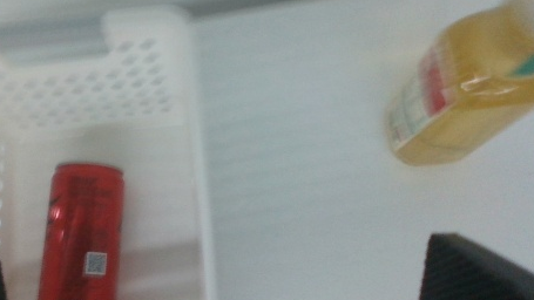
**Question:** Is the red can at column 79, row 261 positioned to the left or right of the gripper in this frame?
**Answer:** Left, that's it.

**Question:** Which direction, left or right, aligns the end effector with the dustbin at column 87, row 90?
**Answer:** Left!

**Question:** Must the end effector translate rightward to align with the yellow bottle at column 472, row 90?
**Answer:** Yes

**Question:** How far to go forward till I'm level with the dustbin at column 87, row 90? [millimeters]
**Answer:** Roughly 286 millimeters ahead of the tips.

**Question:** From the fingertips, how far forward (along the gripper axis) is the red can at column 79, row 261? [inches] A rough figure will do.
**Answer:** About 8 inches along the axis.

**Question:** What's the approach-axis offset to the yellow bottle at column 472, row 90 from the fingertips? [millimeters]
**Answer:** 198 millimeters more.

